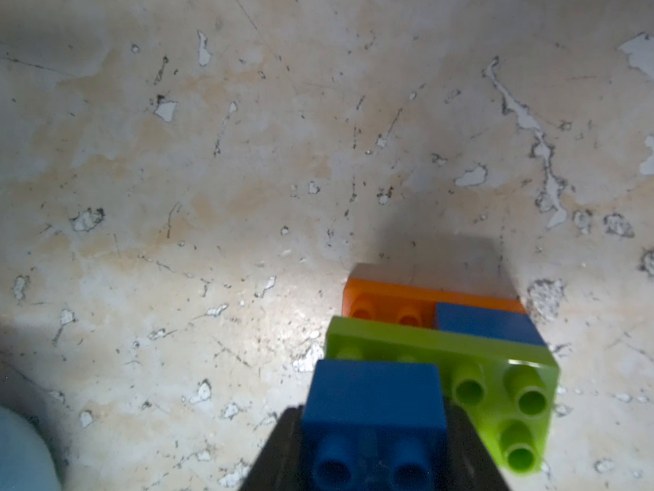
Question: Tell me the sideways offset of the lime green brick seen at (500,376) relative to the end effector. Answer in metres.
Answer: Right 0.036 m

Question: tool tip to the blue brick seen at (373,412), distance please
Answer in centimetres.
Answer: 1.5 cm

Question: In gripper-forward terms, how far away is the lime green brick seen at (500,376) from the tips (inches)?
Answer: 0.4 in

